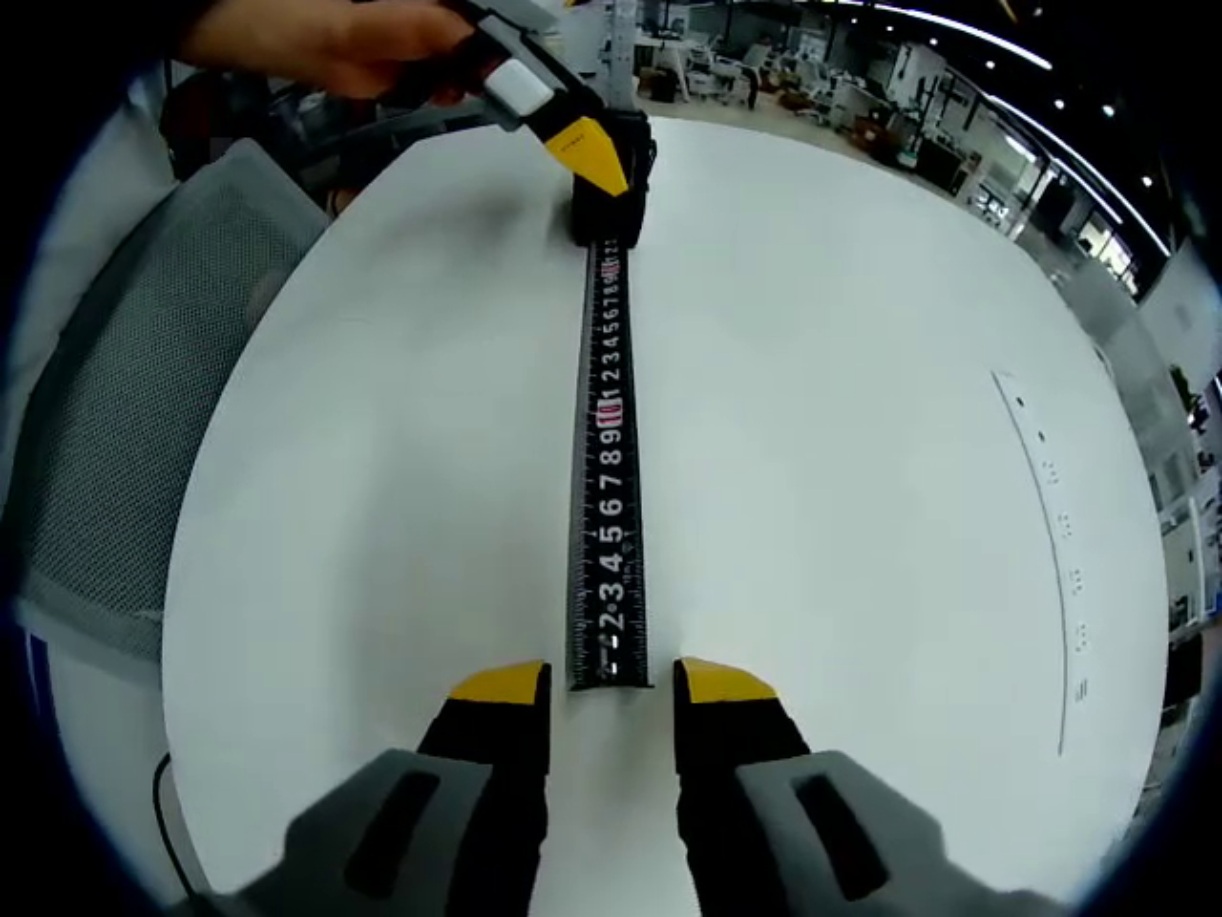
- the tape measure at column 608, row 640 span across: 1.0in
